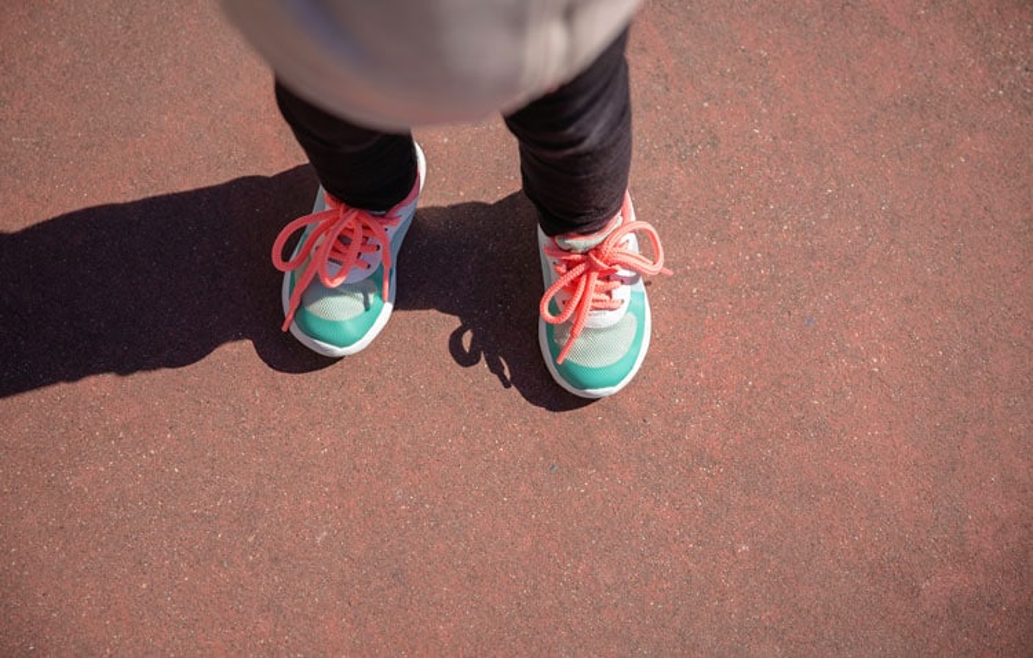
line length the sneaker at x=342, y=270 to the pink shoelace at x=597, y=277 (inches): 6.5
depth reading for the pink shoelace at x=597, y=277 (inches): 24.0
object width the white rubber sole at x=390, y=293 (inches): 2.9
